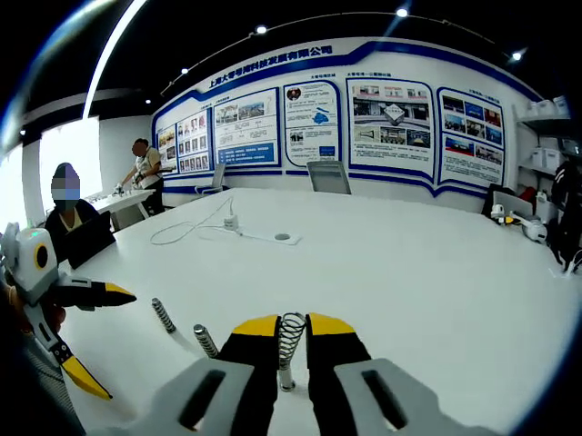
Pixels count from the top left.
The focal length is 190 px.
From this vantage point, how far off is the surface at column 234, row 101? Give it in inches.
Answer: 87.9 inches
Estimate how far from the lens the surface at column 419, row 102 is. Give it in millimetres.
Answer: 1359 millimetres
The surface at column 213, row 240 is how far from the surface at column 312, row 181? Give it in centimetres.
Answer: 101.3 centimetres
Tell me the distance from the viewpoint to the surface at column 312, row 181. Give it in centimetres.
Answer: 136.5 centimetres
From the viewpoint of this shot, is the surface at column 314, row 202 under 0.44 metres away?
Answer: no
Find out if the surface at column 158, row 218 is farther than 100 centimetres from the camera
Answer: no
